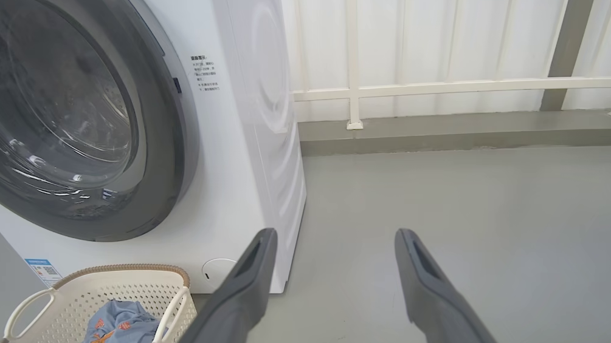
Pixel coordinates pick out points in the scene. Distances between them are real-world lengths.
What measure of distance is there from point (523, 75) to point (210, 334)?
1.502 metres

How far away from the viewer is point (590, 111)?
122.4cm

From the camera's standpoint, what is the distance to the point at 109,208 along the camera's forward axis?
20.27 inches

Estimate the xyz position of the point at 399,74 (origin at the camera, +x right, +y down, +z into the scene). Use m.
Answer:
(0.385, -0.402, 1.245)

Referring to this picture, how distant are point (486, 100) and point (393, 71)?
477 mm

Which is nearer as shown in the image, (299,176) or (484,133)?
(299,176)

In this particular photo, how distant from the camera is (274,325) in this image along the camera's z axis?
0.590 metres

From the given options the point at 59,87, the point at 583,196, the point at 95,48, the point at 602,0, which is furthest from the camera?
the point at 602,0

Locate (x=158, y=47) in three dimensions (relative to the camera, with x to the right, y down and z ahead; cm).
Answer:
(-18.0, -15.2, 38.5)

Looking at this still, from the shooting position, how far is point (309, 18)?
1.191 metres

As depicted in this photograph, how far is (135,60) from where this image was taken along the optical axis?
0.381m

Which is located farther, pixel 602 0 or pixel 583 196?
pixel 602 0

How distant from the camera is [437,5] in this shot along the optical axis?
1111 mm

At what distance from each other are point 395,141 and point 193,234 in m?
0.934

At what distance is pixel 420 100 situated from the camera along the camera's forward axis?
137.4cm

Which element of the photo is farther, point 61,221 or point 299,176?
point 299,176

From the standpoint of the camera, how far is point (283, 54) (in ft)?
2.239

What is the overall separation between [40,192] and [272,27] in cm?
51.3

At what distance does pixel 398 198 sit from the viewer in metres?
0.949

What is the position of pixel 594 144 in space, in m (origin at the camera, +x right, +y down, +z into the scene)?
(1.146, -0.110, 1.100)

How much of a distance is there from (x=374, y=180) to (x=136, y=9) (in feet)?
2.784

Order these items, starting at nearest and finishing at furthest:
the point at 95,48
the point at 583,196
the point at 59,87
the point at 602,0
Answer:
the point at 95,48 → the point at 59,87 → the point at 583,196 → the point at 602,0

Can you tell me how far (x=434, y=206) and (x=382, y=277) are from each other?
337mm
